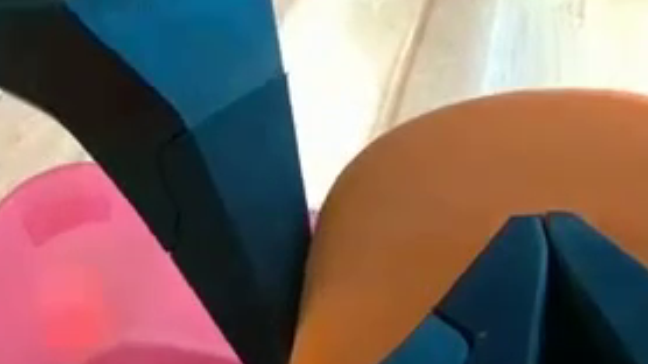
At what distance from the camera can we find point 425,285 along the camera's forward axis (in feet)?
0.354

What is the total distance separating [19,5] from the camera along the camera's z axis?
0.289 feet

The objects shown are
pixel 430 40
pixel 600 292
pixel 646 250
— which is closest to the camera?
pixel 600 292

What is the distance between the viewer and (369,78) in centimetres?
29.7

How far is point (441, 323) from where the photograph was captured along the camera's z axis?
7.3cm

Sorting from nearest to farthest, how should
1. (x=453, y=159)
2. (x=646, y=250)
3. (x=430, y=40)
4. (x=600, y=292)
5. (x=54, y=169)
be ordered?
1. (x=600, y=292)
2. (x=646, y=250)
3. (x=453, y=159)
4. (x=54, y=169)
5. (x=430, y=40)

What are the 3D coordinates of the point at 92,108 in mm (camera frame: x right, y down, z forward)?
(-27, -9, 97)

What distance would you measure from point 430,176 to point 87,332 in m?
0.140

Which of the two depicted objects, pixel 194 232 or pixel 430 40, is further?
pixel 430 40

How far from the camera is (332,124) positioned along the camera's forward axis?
0.280m

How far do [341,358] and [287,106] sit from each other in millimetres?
42

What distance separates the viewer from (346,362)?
10.6cm

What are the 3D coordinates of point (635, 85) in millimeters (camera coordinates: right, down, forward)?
(132, -41, 305)

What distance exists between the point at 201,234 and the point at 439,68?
21.1cm

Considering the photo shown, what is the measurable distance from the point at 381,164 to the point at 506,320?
0.060 meters

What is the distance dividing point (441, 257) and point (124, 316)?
0.466 feet

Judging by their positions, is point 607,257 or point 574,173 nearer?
point 607,257

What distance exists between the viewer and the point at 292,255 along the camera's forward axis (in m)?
0.122

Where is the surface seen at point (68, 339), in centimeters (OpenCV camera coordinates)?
(-6.6, 4.2, 22.6)

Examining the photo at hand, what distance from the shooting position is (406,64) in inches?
11.95

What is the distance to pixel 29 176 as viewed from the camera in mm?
260

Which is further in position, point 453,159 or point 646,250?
point 453,159

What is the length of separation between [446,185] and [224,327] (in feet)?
0.126
